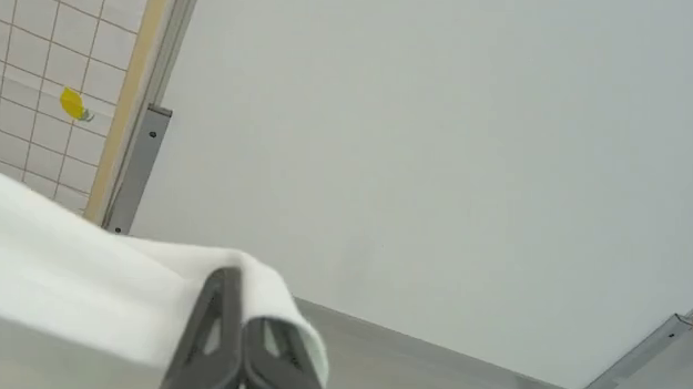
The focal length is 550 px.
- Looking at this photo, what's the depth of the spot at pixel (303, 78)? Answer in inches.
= 35.0
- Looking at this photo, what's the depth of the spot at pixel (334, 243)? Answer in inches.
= 42.1
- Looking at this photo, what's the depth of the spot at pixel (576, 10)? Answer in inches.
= 34.8
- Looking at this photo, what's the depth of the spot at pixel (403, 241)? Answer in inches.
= 42.6
